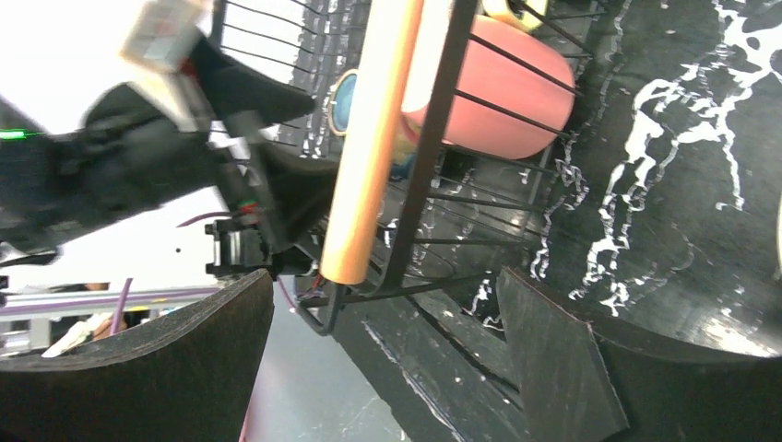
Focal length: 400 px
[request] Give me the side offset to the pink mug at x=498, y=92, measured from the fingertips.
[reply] 0.063 m to the right
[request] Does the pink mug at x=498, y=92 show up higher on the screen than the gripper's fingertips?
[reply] yes
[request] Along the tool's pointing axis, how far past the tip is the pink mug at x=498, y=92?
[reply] 0.117 m
